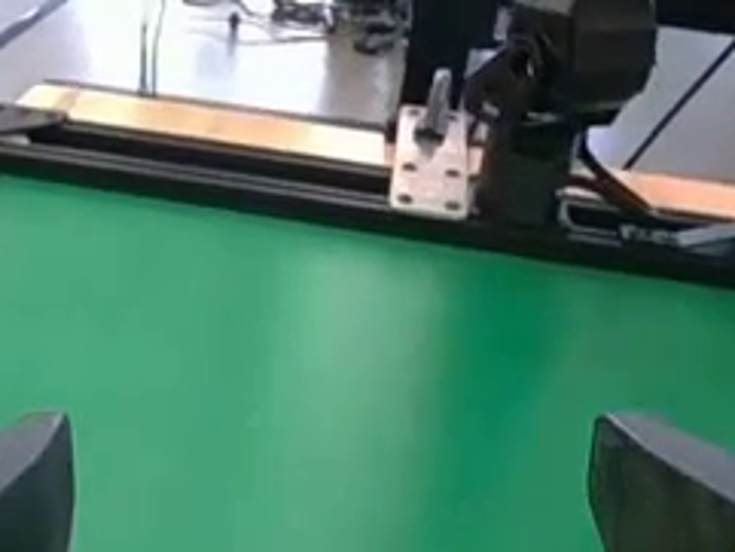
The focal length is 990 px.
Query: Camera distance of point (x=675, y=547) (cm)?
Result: 9.4
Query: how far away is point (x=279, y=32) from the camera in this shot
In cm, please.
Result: 380.2
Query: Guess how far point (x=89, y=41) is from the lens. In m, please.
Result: 3.445
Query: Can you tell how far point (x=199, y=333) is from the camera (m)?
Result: 0.517
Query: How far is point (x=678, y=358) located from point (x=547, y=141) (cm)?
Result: 15.6
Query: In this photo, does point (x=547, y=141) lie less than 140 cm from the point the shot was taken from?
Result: Yes
